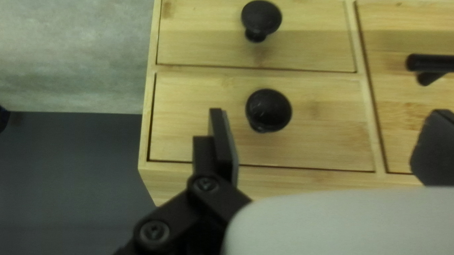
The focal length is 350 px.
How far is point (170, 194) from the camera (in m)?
0.314
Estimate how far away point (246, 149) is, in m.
0.238
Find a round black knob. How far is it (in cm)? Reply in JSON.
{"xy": [262, 17], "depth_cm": 25.7}
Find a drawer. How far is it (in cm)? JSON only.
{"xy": [201, 39], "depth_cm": 27.6}
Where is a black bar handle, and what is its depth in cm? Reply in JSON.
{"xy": [432, 65], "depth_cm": 23.4}
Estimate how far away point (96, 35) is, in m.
0.377
